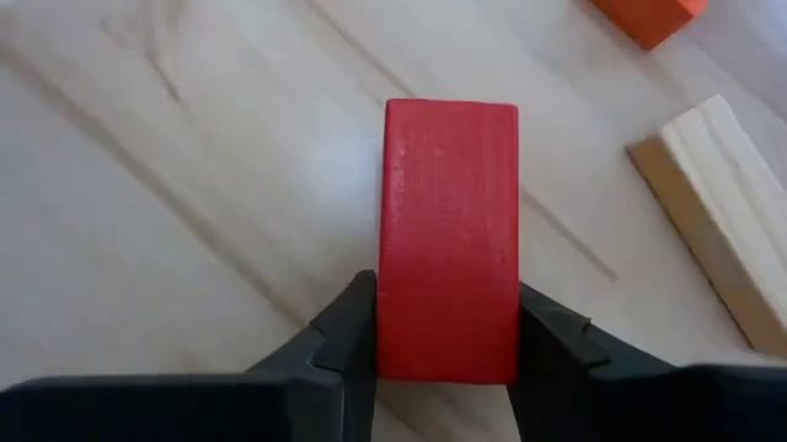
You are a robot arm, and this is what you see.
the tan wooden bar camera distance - 109 mm.
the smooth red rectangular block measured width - 29 mm.
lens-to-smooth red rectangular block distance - 86 mm.
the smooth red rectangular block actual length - 60 mm.
